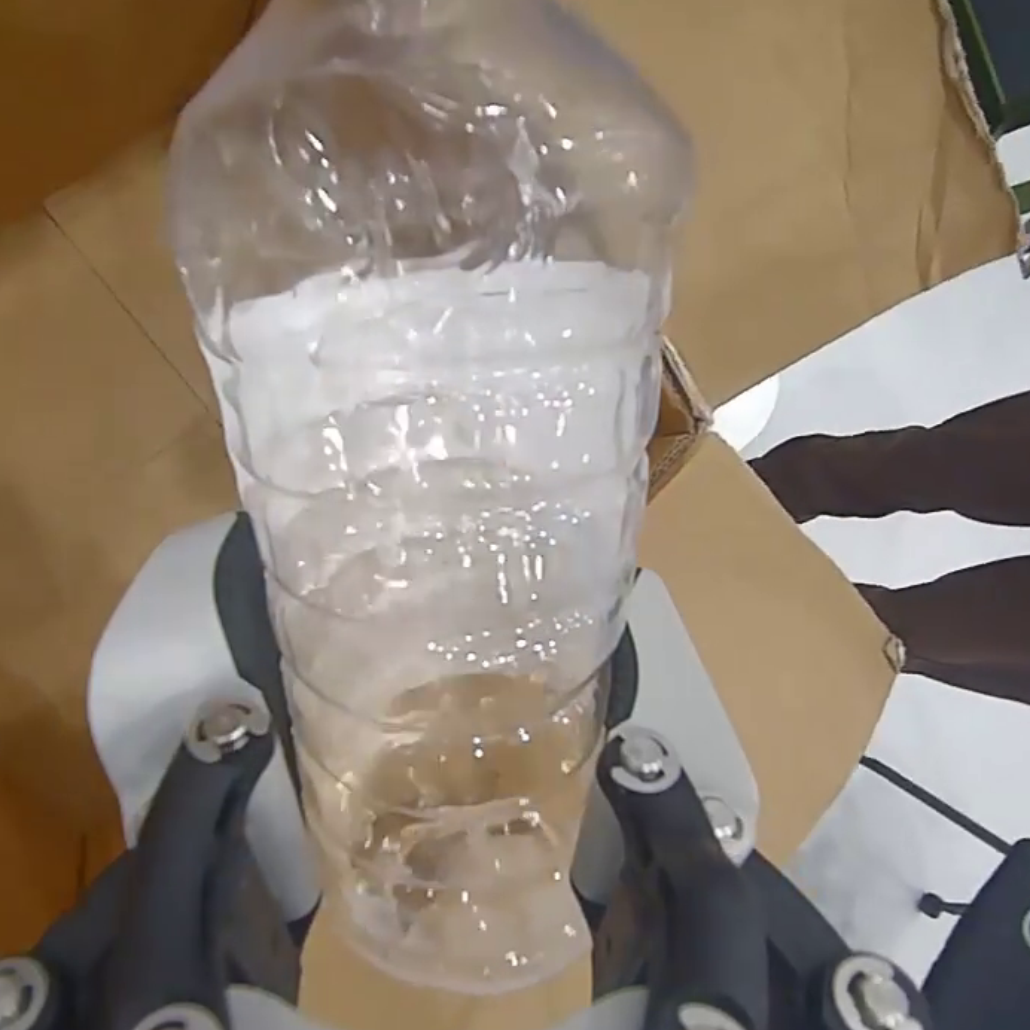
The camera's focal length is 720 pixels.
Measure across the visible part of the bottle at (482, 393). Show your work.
Real span ≈ 6.0 cm
Opposite edges: (205, 358), (657, 416)
Apparent span = √((657 - 205)² + (416 - 358)²) = 456 px
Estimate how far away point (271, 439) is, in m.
0.09
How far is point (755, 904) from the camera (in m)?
0.07
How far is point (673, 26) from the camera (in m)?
0.22
